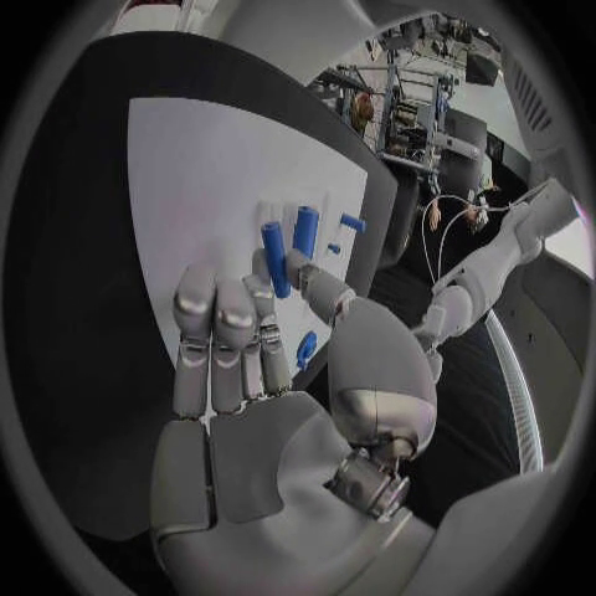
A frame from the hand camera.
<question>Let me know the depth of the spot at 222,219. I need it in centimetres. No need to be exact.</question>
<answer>about 13 cm</answer>
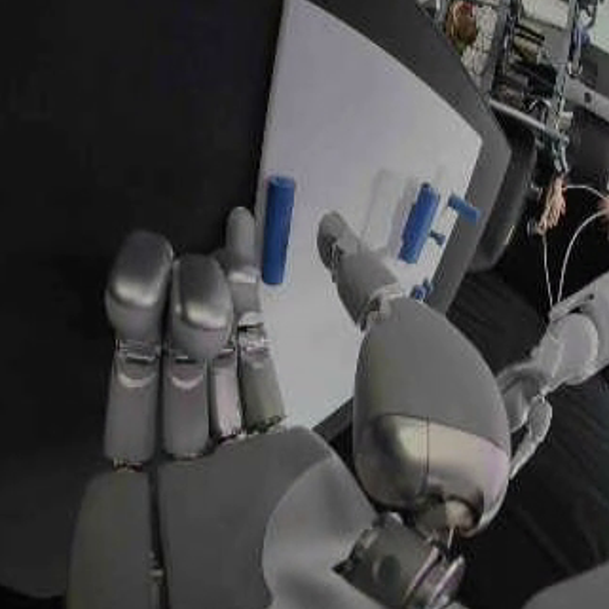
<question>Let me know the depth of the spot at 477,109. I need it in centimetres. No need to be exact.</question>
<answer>about 25 cm</answer>
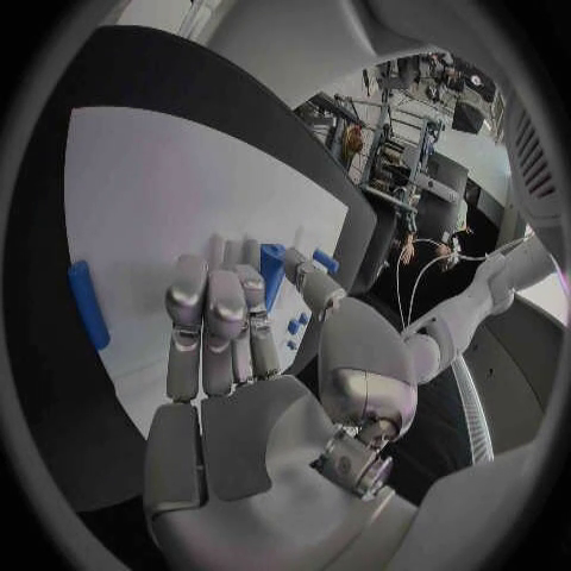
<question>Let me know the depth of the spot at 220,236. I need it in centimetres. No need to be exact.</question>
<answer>about 12 cm</answer>
